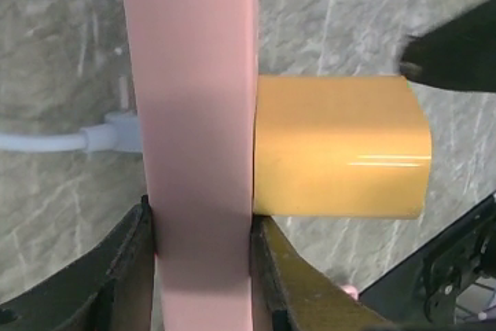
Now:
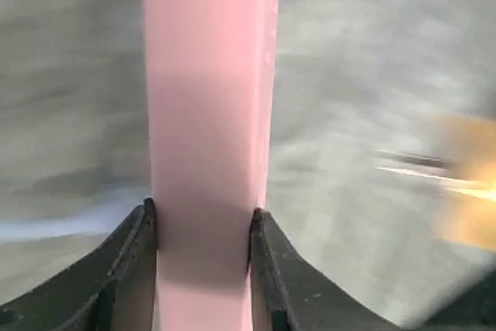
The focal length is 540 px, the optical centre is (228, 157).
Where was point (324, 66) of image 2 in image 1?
[299, 6]
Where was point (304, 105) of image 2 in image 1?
[283, 42]
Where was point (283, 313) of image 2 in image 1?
on the gripper
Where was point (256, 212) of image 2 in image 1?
on the gripper
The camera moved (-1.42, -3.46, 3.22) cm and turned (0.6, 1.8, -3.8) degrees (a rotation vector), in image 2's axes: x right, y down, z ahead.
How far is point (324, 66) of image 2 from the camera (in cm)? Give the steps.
Same point in image 1: (299, 6)
Lens distortion: small
With the camera's turn undone = (299, 6) rotated by (-0.6, -1.8, 3.8) degrees = (291, 17)
Parallax in y = 17 - 66 = -49 px
Pixels from centre = 17 - 157 = -140 px
Depth = (focal length × move down - pixels from centre × move ahead) / parallax = (540 × (-3.46) - (-140) × 3.22) / (-49) = (-1868.4 - (-450.8)) / (-49) = -1417.6 / (-49) = 28.9 cm
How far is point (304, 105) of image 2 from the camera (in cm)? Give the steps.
Same point in image 1: (283, 42)
Lens distortion: small
With the camera's turn undone = (283, 42) rotated by (-0.6, -1.8, 3.8) degrees = (273, 52)
Parallax in y = 52 - 105 = -53 px
Pixels from centre = 52 - 157 = -105 px
Depth = (focal length × move down - pixels from centre × move ahead) / parallax = (540 × (-3.46) - (-105) × 3.22) / (-53) = (-1868.4 - (-338.1)) / (-53) = -1530.3 / (-53) = 28.9 cm
